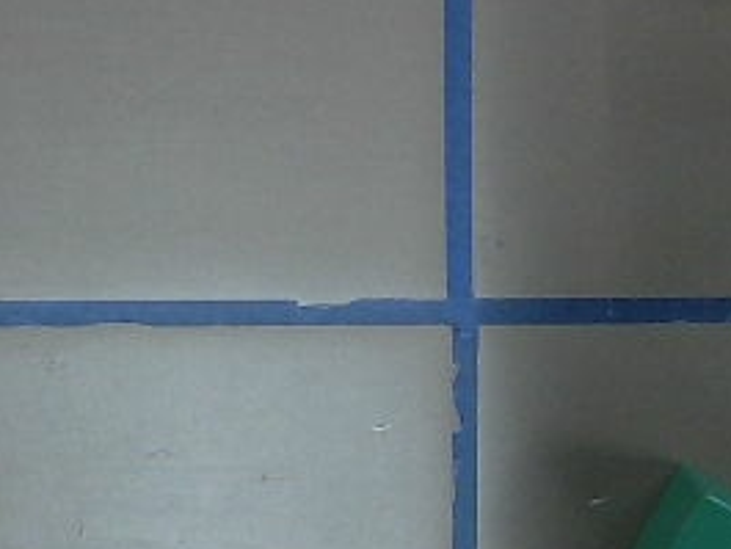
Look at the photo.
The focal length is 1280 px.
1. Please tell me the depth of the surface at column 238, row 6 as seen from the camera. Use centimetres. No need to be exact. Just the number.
48
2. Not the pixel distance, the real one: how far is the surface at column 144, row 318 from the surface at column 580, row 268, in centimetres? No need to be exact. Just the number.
17
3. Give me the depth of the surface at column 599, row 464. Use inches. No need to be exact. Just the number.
19
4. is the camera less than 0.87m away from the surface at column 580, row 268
yes
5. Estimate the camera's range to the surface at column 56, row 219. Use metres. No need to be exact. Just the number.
0.49
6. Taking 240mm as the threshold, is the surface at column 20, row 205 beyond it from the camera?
yes
